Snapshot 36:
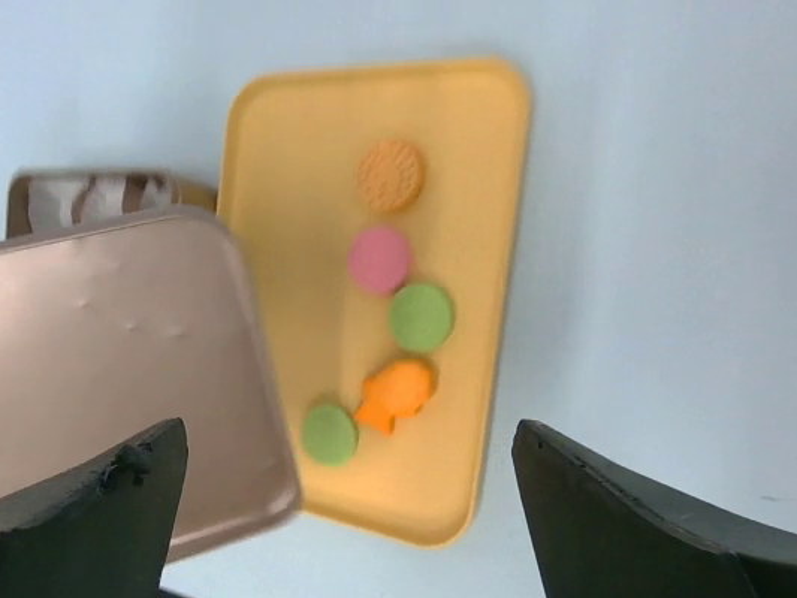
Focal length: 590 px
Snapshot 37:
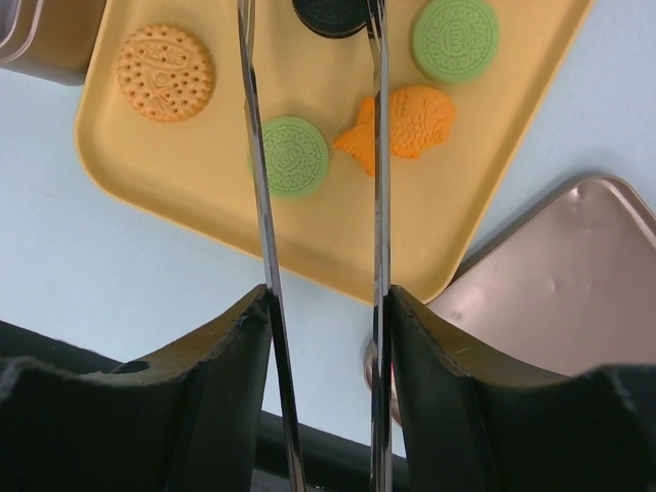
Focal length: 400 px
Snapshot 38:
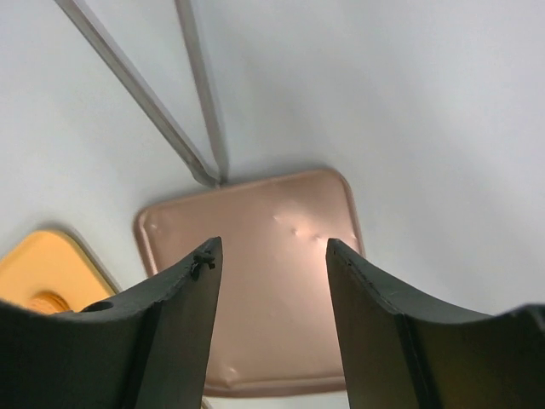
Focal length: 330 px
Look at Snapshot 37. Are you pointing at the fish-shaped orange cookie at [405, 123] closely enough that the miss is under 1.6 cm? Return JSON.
{"result": false}
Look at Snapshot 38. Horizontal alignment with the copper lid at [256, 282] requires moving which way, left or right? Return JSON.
{"result": "left"}
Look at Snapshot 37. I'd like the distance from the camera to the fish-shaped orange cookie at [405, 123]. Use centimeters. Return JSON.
{"result_cm": 20.2}
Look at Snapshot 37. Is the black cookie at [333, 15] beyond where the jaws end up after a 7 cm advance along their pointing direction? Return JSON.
{"result": true}
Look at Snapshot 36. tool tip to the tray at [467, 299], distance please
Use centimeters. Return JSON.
{"result_cm": 23.6}
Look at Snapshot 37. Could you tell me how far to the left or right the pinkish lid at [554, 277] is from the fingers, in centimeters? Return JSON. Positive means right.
{"right_cm": 13.1}
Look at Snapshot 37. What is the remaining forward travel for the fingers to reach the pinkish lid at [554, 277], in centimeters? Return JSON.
{"result_cm": 5.3}
